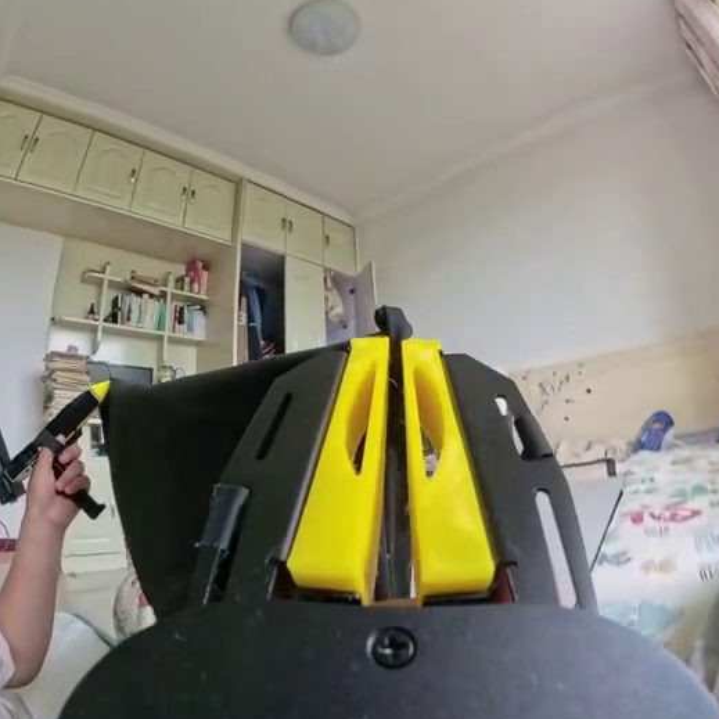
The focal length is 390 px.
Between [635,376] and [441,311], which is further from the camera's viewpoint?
[441,311]

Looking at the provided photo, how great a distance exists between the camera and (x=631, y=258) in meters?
3.060

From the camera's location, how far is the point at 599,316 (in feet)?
10.640

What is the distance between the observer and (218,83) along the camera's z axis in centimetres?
336.4

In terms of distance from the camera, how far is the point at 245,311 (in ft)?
14.601

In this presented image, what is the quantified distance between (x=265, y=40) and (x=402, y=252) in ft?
10.182

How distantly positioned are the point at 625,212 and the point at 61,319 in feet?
19.225

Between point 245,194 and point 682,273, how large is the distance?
15.988 feet

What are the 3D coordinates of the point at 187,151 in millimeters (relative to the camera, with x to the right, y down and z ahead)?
(-2079, -2425, 4007)

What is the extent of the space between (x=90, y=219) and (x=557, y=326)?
198.83 inches

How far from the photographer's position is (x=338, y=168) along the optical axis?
15.562ft

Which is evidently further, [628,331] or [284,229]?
[284,229]

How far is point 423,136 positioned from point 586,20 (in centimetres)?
231.6

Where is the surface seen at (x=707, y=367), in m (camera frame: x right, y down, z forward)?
(2.865, 0.095, 2.428)

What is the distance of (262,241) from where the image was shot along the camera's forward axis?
4.590m

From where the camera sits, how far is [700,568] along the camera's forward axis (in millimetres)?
579

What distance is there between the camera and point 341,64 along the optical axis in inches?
128.57

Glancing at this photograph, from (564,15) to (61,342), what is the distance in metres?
5.996

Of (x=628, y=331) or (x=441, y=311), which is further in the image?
(x=441, y=311)

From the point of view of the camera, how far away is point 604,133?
3298 millimetres

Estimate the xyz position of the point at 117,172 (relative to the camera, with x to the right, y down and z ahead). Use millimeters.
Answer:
(-2698, -2002, 3537)
